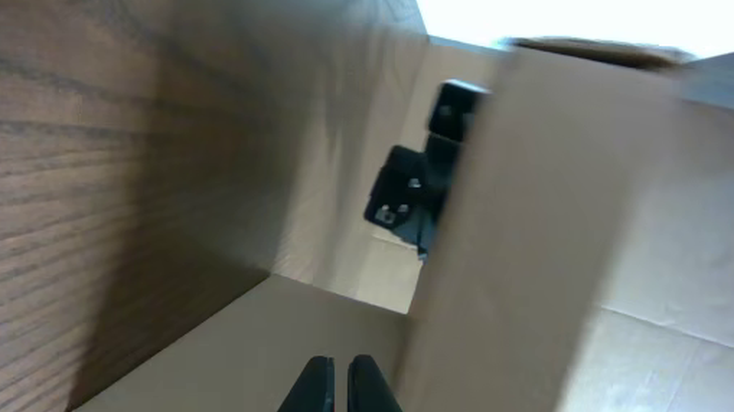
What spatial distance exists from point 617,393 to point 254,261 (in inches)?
37.53

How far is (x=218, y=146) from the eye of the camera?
19.9 cm

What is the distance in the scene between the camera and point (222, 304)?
256mm

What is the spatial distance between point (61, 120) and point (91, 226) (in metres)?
0.035

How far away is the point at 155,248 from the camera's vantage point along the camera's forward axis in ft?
0.562

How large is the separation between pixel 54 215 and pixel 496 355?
14.5 cm

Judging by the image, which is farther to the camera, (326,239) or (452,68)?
(452,68)

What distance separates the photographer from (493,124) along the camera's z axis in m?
0.155

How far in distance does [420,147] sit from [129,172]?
0.860 meters

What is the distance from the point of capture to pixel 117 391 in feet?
0.531

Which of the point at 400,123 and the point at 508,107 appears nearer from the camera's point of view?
the point at 508,107

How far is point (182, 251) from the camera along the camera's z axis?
0.192 metres

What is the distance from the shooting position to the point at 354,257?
790 mm

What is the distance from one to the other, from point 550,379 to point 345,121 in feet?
1.016

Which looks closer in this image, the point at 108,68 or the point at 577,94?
the point at 108,68

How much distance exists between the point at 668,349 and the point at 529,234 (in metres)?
0.982

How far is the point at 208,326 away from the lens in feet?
0.752

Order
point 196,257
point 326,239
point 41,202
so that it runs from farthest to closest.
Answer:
point 326,239, point 196,257, point 41,202

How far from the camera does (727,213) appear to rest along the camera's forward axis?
888 mm

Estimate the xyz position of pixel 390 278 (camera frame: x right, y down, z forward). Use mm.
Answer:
(48, 156, 1008)

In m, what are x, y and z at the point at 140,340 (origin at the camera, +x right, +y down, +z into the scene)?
(-0.090, 0.053, 0.179)

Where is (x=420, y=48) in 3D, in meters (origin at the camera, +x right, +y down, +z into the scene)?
(0.096, -0.287, 0.864)

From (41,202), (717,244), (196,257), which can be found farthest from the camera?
(717,244)
